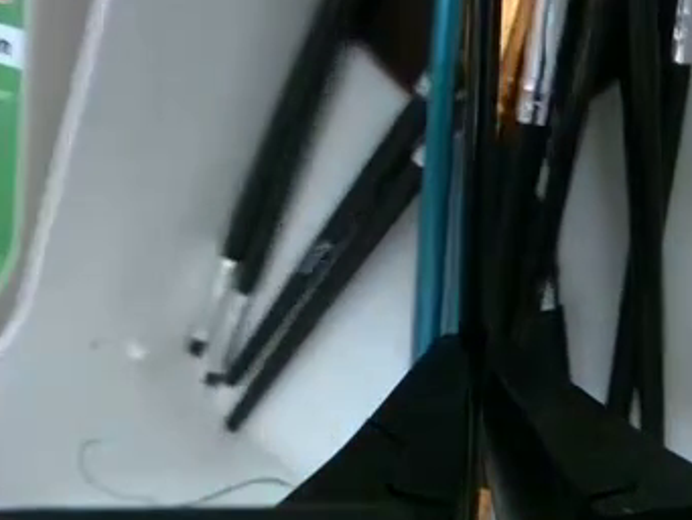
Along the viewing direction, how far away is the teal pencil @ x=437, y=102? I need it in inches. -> 4.9 in
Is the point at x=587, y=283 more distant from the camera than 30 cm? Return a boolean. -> false
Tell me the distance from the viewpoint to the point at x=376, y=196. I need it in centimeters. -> 15.3 cm
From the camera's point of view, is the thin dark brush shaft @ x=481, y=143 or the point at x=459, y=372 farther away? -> the thin dark brush shaft @ x=481, y=143
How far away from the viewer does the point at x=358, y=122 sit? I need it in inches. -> 6.1 in
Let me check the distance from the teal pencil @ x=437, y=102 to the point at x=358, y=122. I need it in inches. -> 1.4 in
